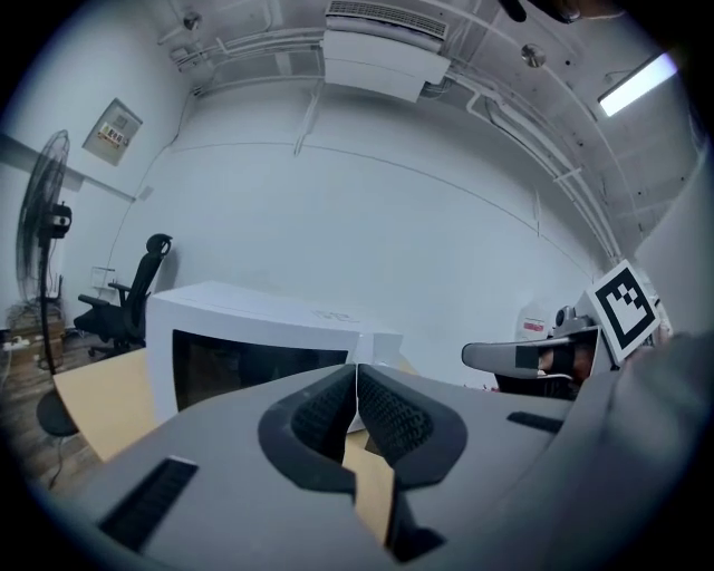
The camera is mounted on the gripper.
### how far away is the point at (325,232) from the camera in this shot
(in meters)
The depth is 1.20 m.

### What's the z-distance of the point at (470,280) from the camera? (in meters)
1.30 m.

### Kindly provide the distance between the point at (409,261) and the point at (470,280). (in meters)
About 0.60 m.

### The point at (325,232) to the point at (368,137), how far? (in meters)
My estimate is 1.03 m.

